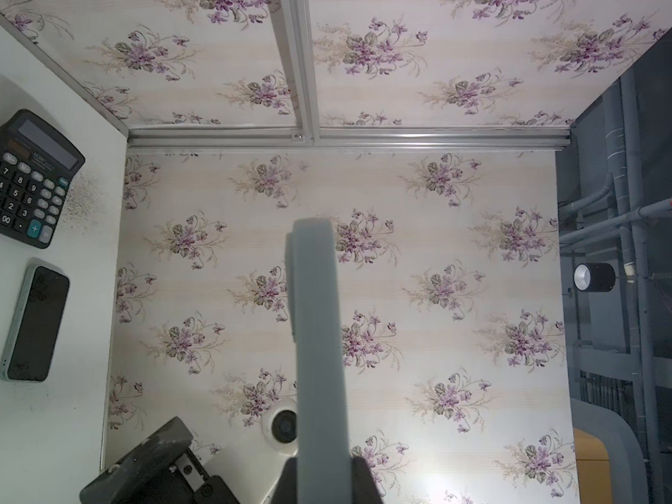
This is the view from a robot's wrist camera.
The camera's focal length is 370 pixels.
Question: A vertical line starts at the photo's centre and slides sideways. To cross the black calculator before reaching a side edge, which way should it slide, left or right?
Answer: Left.

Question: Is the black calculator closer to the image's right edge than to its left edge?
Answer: No.

